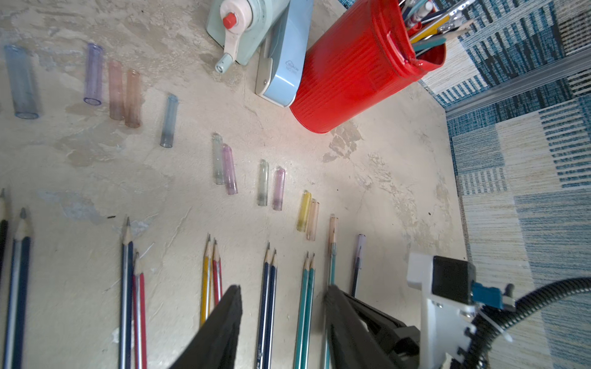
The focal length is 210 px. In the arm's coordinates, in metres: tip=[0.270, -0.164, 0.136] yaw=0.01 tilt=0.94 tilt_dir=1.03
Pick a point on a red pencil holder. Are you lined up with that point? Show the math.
Red pencil holder: at (358, 73)
Going straight down, the gripper lands at: (209, 271)
Offset right in the image ≈ 0.100 m
Offset up in the image ≈ 0.179 m
Image right, in the arm's axes = (cos(yaw), sin(yaw)) = (cos(0.01), sin(0.01)) = (1.000, 0.010)
Image up, in the arm's axes = (-sin(yaw), cos(yaw)) = (-0.010, 1.000)
Move = offset right × image right + offset up × image up = 0.100 × (1.000, 0.010) + 0.179 × (-0.010, 1.000) = (0.098, 0.180) m
Goal = tip + move = (0.270, -0.164) + (0.098, 0.180) = (0.368, 0.016) m
Length of the move = √(0.098² + 0.180²) = 0.205 m
Lined up (within 0.02 m)? 0.205 ≥ 0.02, so no
